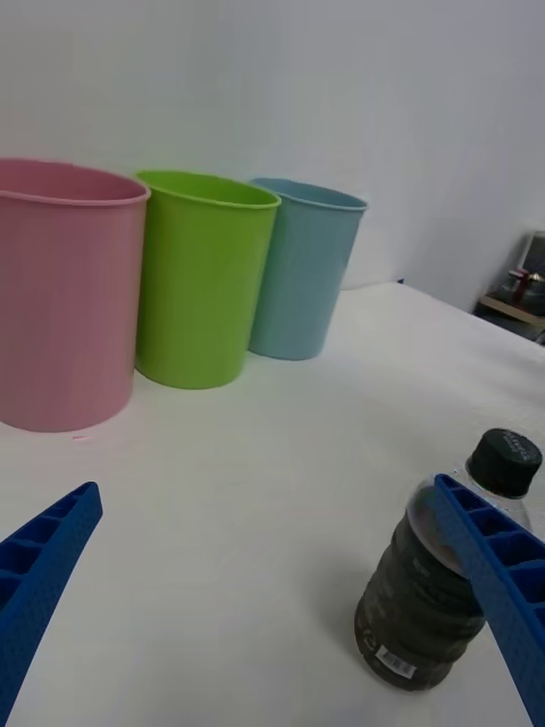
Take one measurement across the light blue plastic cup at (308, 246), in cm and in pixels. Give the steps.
True size ≈ 26.1 cm
Opposite edges: (305, 358), (310, 186)
Size in the image = √((310 − 305)² + (358 − 186)²) = 172 px
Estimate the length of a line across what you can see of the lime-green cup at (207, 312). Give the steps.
True size ≈ 26.3 cm
Opposite edges: (207, 388), (208, 176)
Size in the image = √((208 − 207)² + (388 − 176)²) = 212 px
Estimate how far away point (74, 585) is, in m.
0.307
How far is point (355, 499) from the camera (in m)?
0.429
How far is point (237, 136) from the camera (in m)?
0.590
